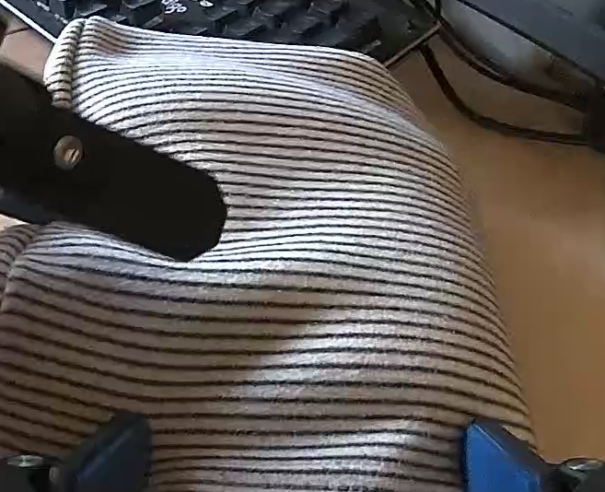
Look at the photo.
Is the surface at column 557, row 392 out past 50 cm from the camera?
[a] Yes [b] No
[b]
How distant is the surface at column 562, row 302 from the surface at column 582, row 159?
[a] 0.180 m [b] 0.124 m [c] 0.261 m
[b]
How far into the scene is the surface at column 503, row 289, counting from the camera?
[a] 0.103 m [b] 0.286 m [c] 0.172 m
[b]
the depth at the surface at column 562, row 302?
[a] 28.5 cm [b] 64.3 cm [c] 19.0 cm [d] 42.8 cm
[a]
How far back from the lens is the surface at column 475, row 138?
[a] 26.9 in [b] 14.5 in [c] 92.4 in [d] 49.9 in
[b]
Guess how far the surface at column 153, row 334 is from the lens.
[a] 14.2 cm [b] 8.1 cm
[a]
